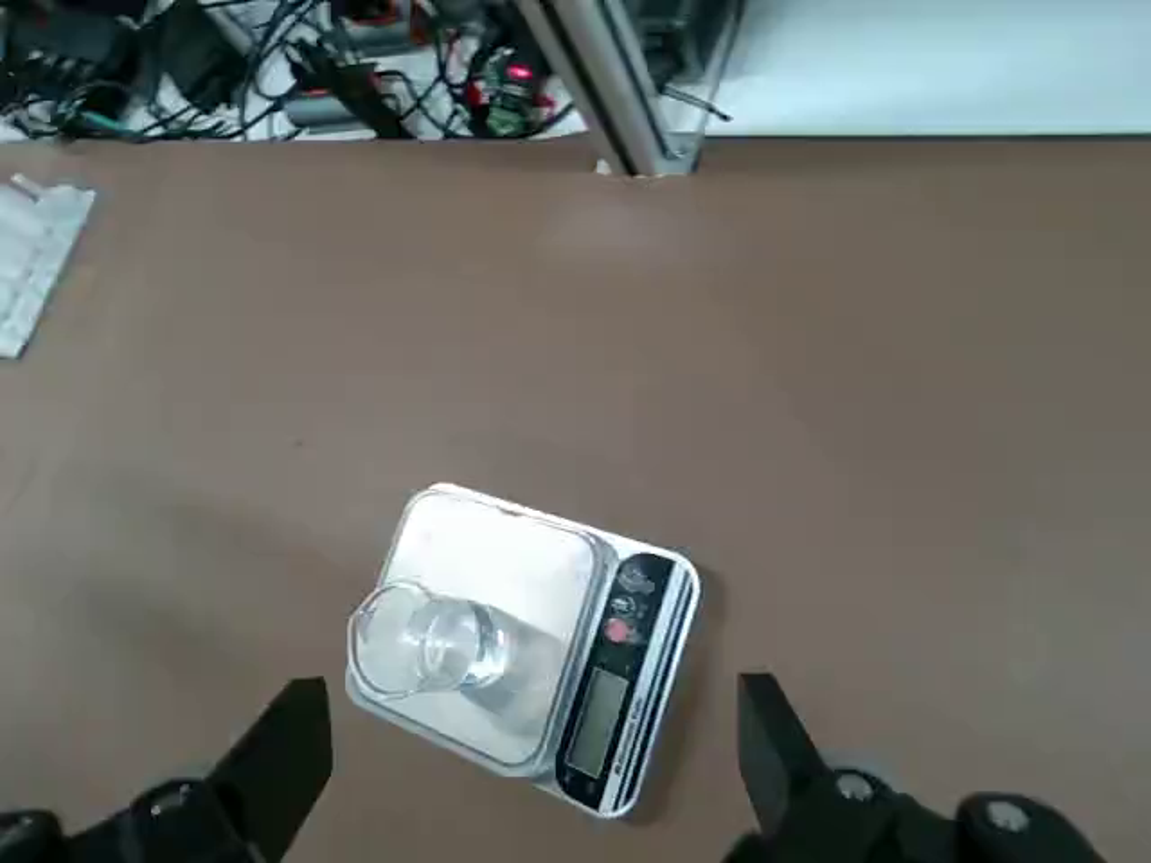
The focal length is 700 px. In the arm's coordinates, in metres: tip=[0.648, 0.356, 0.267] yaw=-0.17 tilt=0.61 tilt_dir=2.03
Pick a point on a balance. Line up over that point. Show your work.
Balance: at (614, 693)
Spot straight below the gripper: (748, 691)
Gap right in the image ≈ -0.069 m
Gap up in the image ≈ -0.001 m
Image right, in the arm's axes = (cos(yaw), sin(yaw)) = (cos(-0.17), sin(-0.17)) = (0.986, -0.169)
Image up, in the arm's axes = (-sin(yaw), cos(yaw)) = (0.169, 0.986)
Move = gap right × image right + gap up × image up = -0.069 × (0.986, -0.169) + (-0.001) × (0.169, 0.986) = (-0.068, 0.011) m
Target = tip + move = (0.648, 0.356) + (-0.068, 0.011) = (0.580, 0.367) m
Length of the move = √((-0.068)² + 0.011²) = 0.069 m
Lined up to begin with (within 0.02 m)? 0.069 ≥ 0.02, so no
